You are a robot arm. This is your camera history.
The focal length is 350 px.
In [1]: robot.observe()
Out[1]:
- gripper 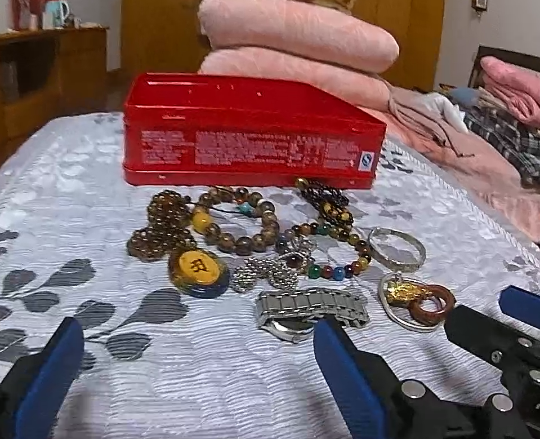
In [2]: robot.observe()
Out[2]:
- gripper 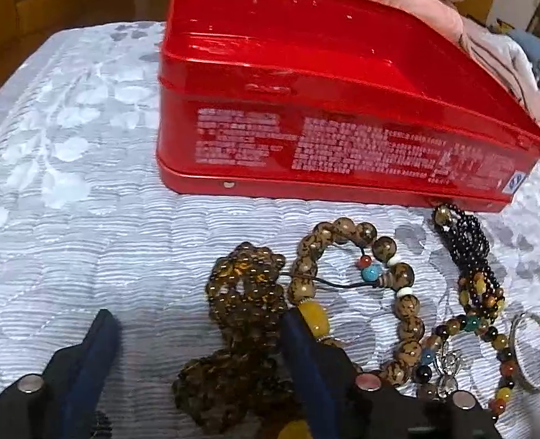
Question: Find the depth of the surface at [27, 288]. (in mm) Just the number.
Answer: 111

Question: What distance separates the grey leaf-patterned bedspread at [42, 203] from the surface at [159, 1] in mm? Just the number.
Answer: 2335

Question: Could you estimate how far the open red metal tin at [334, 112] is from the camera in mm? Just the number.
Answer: 138

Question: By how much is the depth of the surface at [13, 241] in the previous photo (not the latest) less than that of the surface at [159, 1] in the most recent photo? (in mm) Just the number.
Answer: 1700

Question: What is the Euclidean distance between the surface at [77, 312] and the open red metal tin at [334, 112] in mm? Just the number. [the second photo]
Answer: 129

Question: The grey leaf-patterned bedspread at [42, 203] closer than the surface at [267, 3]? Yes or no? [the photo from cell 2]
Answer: Yes

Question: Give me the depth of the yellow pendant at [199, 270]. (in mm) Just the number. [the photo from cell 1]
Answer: 185

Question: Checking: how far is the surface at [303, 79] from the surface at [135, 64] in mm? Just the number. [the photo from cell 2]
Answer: 181

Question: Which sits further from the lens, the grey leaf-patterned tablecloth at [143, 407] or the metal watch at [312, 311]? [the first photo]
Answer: metal watch

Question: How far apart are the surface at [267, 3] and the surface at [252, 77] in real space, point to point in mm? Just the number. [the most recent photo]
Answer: 230

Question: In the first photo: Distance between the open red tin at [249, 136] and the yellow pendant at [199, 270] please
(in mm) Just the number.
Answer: 140

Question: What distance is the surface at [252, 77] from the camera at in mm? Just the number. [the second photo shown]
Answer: 121

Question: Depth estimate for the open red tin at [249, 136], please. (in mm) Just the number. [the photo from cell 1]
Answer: 283

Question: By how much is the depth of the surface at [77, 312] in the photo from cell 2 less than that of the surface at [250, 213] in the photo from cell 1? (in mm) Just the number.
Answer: 152

